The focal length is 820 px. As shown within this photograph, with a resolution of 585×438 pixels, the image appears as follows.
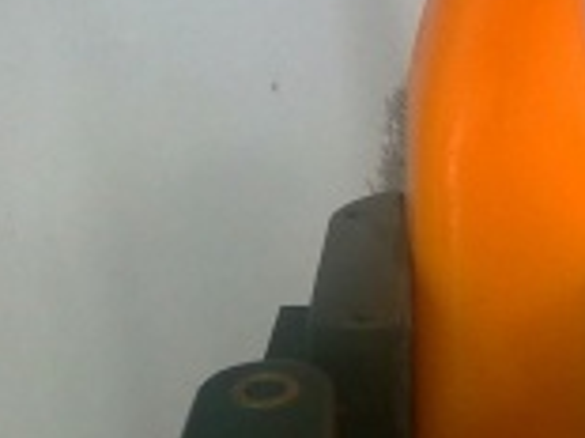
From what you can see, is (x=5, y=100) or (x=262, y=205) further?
(x=5, y=100)

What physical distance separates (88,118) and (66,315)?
1.85 inches

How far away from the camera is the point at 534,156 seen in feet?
0.232

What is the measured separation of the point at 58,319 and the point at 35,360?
1.1cm

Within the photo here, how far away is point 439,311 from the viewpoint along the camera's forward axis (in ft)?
0.248

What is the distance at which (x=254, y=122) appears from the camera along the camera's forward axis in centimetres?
19.7

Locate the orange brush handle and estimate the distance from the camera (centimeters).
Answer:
(511, 254), 7.2 centimeters

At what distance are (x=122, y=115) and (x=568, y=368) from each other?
0.152 metres

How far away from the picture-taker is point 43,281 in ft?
0.660

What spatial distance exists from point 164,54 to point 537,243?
0.493ft

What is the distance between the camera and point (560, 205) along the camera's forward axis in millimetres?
71

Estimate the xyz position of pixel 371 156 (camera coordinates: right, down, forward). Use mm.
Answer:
(19, -14, 188)

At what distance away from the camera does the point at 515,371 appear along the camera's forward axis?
0.074 meters

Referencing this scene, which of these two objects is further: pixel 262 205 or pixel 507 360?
pixel 262 205

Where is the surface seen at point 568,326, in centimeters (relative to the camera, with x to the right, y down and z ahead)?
(2.6, 1.0, 7.4)

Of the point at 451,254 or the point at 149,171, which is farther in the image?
the point at 149,171

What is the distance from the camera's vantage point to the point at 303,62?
0.198m

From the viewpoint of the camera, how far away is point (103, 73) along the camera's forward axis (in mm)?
209
